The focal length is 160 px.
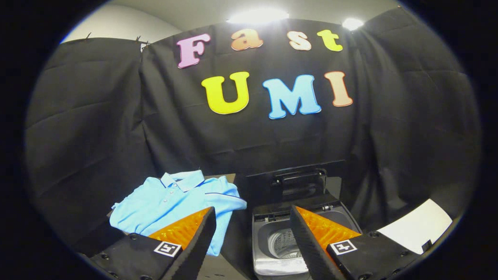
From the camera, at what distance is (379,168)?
82.3 cm

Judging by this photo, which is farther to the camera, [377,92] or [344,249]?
[377,92]

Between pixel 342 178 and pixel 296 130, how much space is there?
1.861 ft

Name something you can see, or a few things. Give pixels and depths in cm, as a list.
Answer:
- folded light-blue polo shirt [174,203]: 35.1 cm
- small washing machine [280,251]: 43.9 cm

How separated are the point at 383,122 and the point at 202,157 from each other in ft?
4.306

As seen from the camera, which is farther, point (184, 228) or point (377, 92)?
point (377, 92)

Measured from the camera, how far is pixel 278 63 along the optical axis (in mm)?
952

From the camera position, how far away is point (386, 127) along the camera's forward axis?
76.2cm

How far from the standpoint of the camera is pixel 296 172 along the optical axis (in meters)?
0.507

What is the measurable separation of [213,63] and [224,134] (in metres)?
0.600

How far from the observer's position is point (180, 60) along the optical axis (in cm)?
95.3

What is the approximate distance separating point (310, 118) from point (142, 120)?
1198 mm

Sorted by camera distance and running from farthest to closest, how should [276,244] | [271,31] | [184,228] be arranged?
1. [271,31]
2. [276,244]
3. [184,228]

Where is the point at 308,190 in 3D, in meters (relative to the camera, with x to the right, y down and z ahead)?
(0.222, 0.218, 0.525)

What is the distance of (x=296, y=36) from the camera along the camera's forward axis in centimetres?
89.9

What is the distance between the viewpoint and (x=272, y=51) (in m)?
0.939

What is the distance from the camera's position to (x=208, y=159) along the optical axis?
1.063 metres

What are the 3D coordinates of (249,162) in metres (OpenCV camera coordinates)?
(0.004, 0.174, 1.074)
